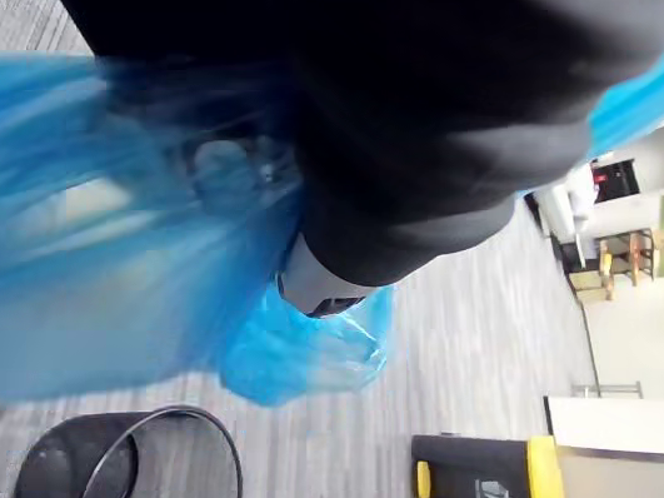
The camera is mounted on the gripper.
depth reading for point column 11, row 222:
15.5 cm
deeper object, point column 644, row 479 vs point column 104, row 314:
point column 644, row 479
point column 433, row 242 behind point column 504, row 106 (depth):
2.9 cm
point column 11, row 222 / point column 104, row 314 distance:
5.7 cm
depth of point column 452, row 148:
7.6 cm
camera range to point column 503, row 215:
10.6 cm
